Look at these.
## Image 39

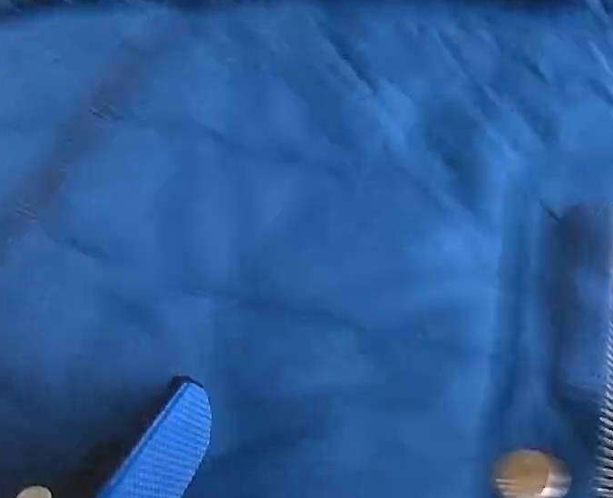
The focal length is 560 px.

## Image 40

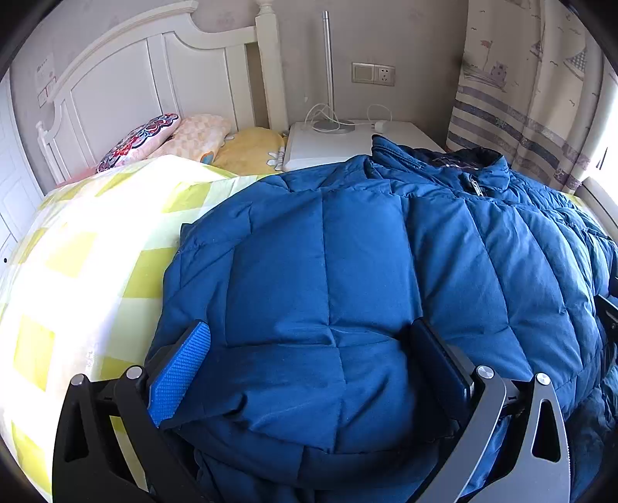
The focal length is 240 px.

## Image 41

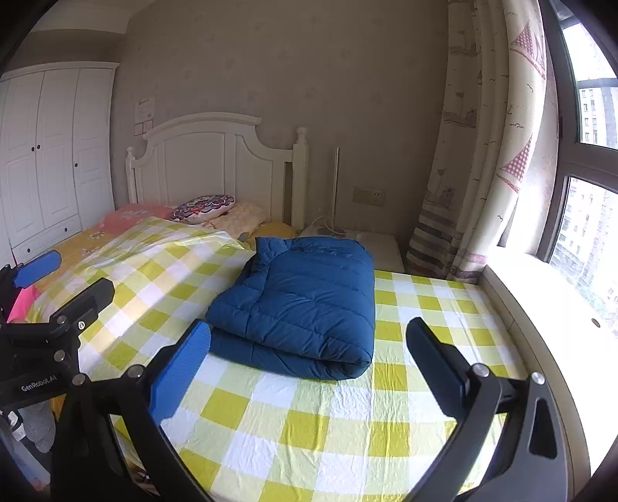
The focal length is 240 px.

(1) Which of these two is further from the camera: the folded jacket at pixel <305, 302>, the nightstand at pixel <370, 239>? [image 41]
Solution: The nightstand.
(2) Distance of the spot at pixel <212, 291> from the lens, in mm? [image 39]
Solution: 149 millimeters.
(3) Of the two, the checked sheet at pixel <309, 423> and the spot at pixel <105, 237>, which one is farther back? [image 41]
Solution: The spot at pixel <105, 237>.
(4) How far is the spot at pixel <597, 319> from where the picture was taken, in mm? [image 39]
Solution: 129 millimeters.
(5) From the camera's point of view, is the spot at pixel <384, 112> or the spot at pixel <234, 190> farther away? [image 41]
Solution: The spot at pixel <234, 190>.
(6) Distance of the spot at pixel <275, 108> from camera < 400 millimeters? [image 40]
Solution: Nope.
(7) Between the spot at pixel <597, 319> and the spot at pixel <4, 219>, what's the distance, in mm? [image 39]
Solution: 197 millimeters.
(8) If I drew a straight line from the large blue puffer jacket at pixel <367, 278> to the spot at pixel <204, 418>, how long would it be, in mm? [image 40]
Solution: 90 millimeters.
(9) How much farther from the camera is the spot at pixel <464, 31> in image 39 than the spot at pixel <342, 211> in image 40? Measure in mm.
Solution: 80 millimeters.
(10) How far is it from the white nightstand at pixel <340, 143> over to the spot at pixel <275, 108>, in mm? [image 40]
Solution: 316 millimeters.
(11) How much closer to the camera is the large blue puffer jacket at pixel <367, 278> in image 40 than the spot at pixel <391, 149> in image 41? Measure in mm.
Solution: 993 millimeters.
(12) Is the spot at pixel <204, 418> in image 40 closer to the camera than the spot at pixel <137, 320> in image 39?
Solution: Yep.
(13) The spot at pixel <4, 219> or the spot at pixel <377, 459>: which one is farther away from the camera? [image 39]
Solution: The spot at pixel <4, 219>.
